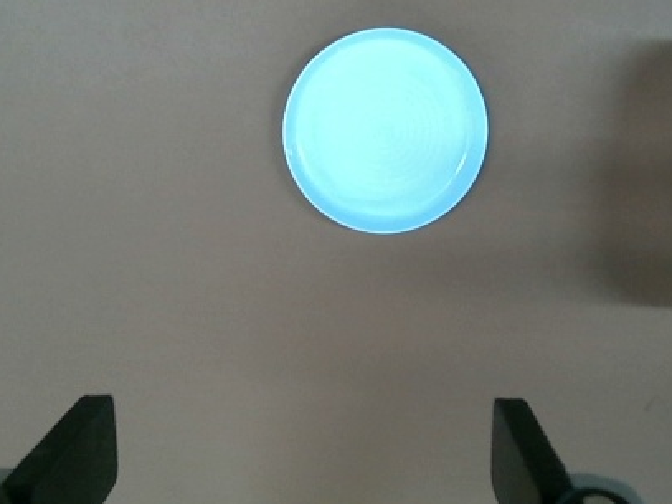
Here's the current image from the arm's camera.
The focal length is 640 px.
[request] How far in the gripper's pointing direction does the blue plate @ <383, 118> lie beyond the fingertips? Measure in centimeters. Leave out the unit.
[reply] 43.8
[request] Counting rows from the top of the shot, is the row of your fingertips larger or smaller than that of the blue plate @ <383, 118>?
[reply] larger
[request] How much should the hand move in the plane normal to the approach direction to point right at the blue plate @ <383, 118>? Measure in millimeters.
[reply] 47 to the right; 92 up
